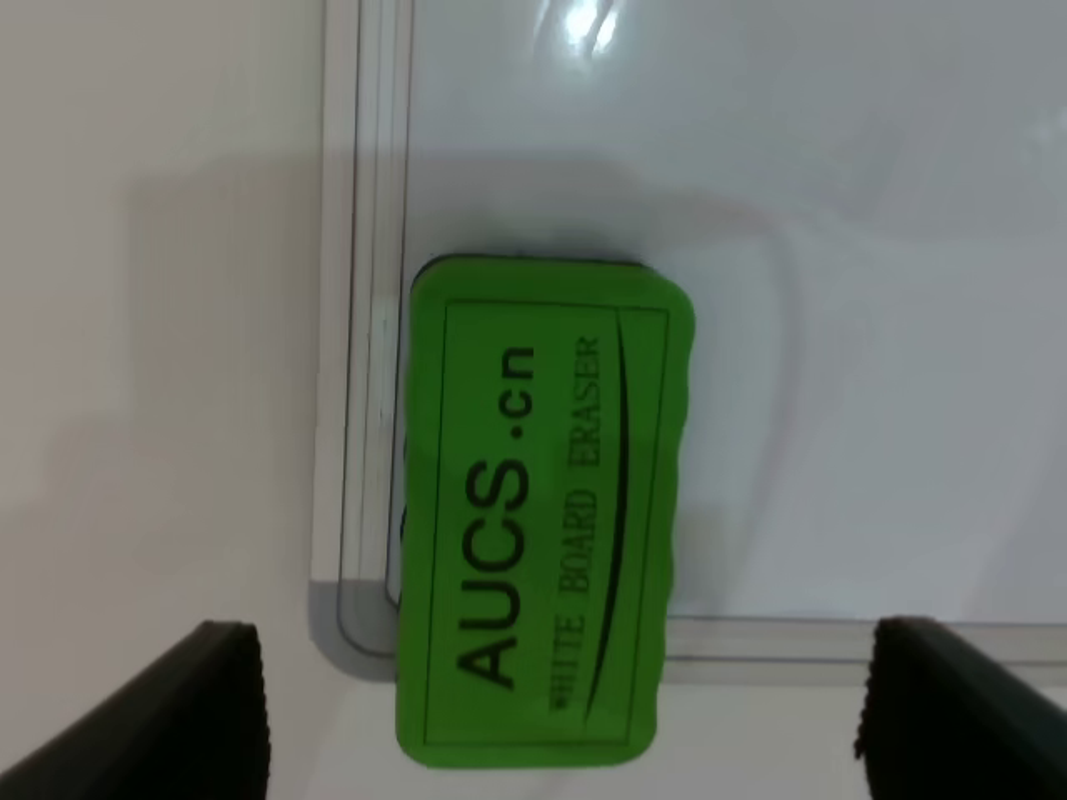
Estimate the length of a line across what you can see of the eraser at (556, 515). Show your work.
Physical size ≈ 5.5 cm
Edge pixels: (408, 509), (673, 521)
Size in pixels = √((673 − 408)² + (521 − 509)²) = 265 px
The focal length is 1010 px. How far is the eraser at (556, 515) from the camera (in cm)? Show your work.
Depth = focal length × physical size / size in pixels = 1010 × 5.5 / 265 = 21.0 cm
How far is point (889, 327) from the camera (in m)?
0.236
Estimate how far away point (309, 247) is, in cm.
21.7
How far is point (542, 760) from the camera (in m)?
0.221
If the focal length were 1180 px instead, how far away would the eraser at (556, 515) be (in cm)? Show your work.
Depth = focal length × physical size / size in pixels = 1180 × 5.5 / 265 = 24.5 cm
